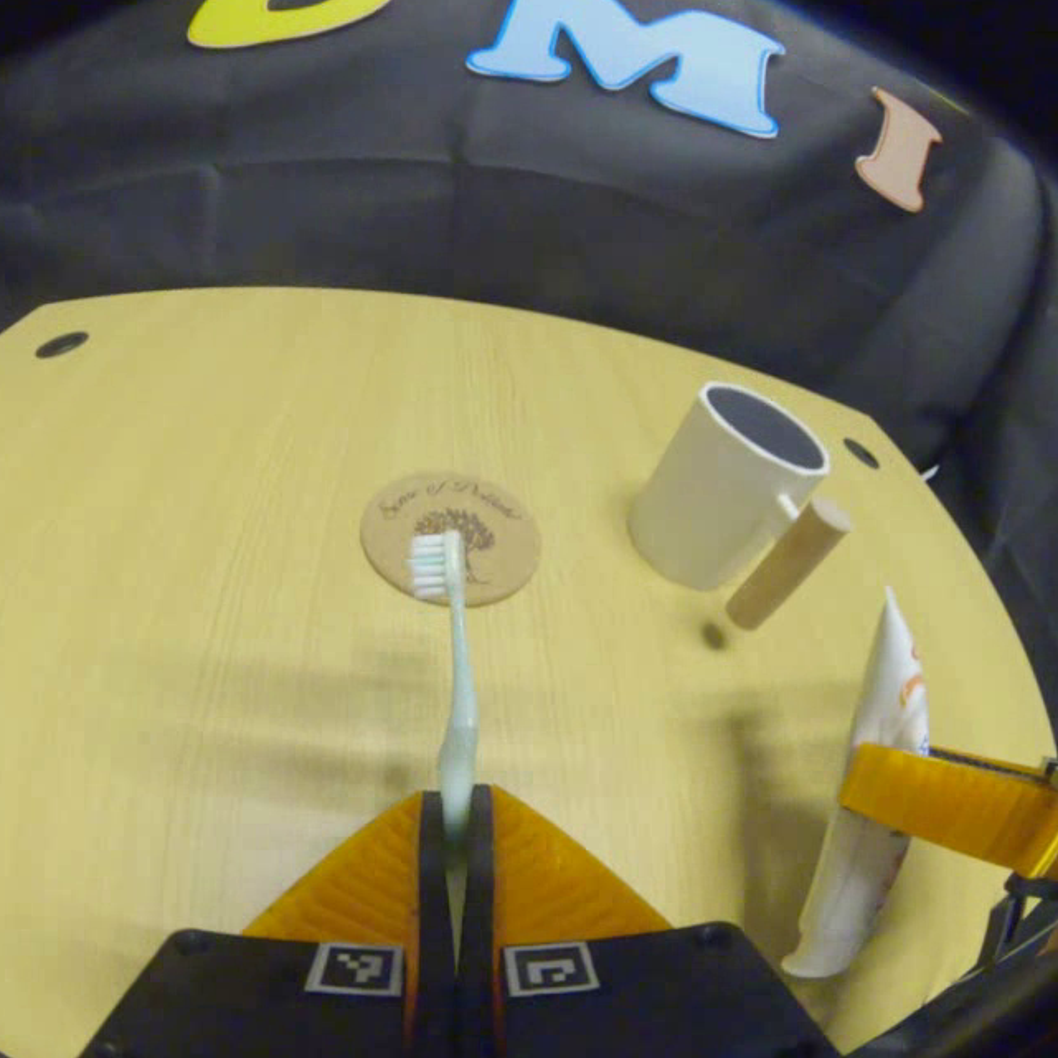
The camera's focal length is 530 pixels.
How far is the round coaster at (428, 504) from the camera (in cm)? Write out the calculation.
True size: about 9.6 cm
Opposite edges: (361, 523), (539, 551)
Size in the image = sqrt((539 - 361)^2 + (551 - 523)^2) = 180 px
Depth = focal length * true size / size in the image = 530 * 9.6 / 180 = 28.3 cm
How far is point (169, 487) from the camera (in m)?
0.267
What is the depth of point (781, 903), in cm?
17.3
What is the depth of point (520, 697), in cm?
22.7
